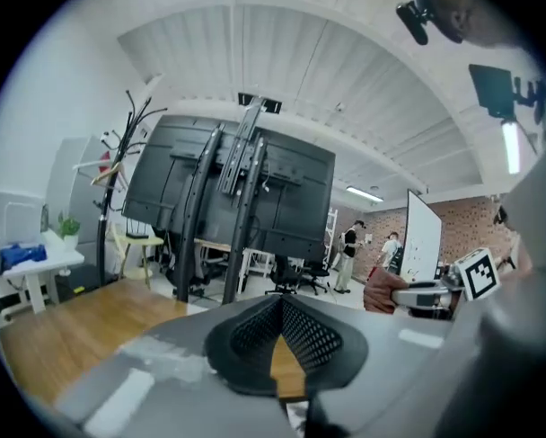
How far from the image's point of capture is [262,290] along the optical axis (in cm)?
229.9

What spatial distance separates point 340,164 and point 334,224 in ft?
4.849

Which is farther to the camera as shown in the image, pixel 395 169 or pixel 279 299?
pixel 395 169

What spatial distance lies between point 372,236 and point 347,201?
135.0 centimetres

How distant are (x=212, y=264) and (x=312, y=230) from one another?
3.848 ft

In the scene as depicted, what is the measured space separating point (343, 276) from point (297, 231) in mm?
2859

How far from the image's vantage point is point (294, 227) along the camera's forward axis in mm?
684

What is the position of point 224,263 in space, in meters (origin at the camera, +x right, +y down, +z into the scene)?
(-1.134, 1.051, 2.997)

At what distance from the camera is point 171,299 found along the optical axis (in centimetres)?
43.2

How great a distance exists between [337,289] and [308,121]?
3.461 meters

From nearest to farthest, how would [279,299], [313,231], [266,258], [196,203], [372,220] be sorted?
[279,299] → [196,203] → [313,231] → [266,258] → [372,220]

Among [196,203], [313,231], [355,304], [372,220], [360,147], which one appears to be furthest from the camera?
[372,220]

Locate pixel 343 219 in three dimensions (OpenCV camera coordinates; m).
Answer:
(2.218, -0.013, 3.981)

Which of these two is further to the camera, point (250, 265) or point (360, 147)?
point (250, 265)

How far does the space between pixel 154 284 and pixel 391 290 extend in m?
2.539

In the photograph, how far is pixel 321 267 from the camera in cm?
288.3

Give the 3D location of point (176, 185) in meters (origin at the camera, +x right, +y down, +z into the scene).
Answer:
(-0.495, -0.175, 0.608)

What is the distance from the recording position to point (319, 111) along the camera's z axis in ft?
5.327

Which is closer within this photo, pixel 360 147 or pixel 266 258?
pixel 360 147

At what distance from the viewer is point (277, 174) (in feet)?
1.986

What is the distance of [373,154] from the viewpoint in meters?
1.927

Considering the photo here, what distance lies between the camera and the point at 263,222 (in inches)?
25.98

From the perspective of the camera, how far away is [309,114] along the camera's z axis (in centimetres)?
172.4
